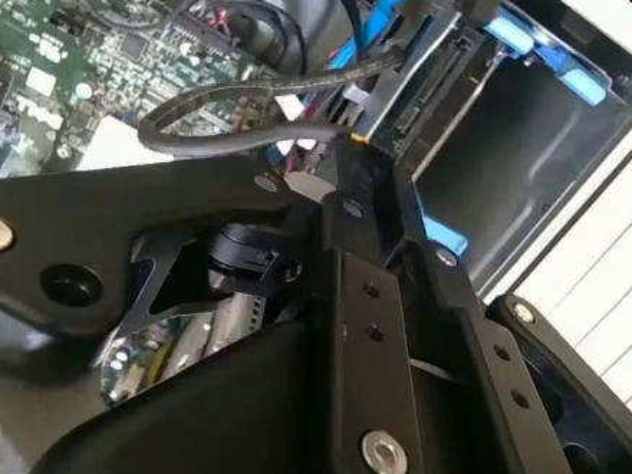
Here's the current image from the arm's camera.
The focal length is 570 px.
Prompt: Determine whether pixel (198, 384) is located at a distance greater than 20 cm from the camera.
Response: no

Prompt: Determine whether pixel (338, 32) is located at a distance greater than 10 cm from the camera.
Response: yes

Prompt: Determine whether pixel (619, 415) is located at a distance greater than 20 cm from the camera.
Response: no

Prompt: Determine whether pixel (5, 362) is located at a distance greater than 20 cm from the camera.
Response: no

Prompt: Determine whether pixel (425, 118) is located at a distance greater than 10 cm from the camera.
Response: yes

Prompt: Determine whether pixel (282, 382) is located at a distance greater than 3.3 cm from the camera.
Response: yes

